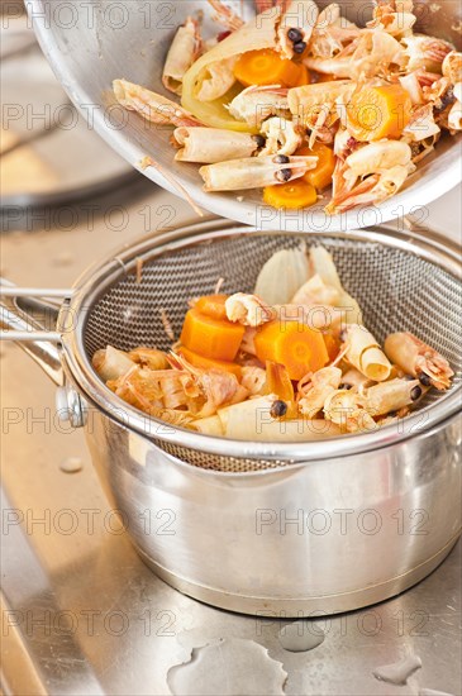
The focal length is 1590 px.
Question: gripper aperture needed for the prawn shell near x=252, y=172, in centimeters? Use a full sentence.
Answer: The true width of the prawn shell near x=252, y=172 is 1.3 cm.

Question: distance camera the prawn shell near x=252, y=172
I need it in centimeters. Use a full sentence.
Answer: In camera coordinates, the prawn shell near x=252, y=172 has a depth of 67.0 cm.

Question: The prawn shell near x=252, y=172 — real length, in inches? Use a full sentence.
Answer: The length of the prawn shell near x=252, y=172 is about 1.9 in.

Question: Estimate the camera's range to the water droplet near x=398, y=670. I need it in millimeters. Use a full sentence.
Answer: The camera sees the water droplet near x=398, y=670 at a depth of 629 mm.

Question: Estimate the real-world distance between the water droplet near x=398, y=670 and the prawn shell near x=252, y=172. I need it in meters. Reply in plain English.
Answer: Straight-line distance, the water droplet near x=398, y=670 to the prawn shell near x=252, y=172: 0.213 m.

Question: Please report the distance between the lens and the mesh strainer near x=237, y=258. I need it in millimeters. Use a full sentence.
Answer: The mesh strainer near x=237, y=258 is at a depth of 753 mm.

